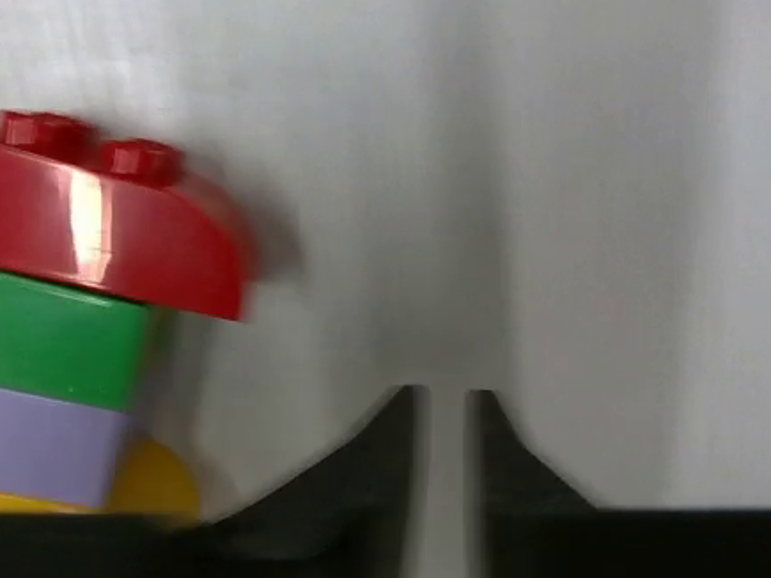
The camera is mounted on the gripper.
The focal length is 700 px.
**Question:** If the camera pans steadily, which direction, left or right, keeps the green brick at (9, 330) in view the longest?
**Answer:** Left

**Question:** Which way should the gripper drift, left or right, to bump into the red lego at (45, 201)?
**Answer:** Left

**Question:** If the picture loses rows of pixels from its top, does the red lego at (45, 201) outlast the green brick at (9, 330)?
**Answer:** No

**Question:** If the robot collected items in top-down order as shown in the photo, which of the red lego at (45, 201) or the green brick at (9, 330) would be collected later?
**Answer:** The green brick

